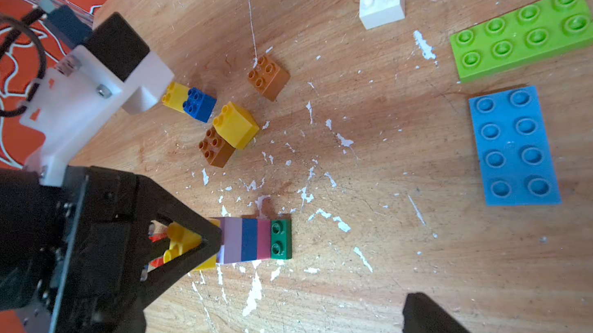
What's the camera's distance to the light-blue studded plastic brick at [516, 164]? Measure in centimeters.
15.8 centimeters or so.
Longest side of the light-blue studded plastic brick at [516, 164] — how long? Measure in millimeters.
I make the light-blue studded plastic brick at [516, 164] about 64 millimeters.
